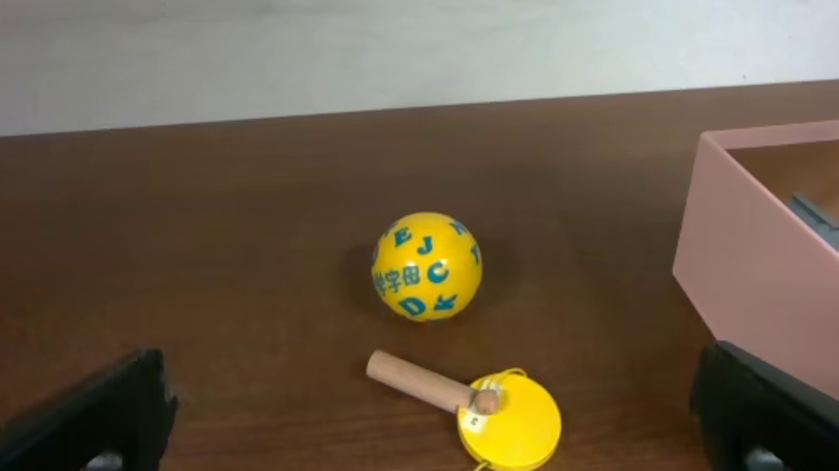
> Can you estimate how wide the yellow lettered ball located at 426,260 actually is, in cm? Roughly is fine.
I'd say 6 cm.
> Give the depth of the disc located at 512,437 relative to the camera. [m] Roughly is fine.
The depth is 0.26 m.
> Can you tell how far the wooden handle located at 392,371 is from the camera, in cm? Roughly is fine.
Roughly 29 cm from the viewpoint.
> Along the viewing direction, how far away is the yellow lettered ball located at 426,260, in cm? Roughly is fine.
The depth is 32 cm.
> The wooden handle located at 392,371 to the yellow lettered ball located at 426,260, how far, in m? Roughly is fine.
Looks like 0.07 m.
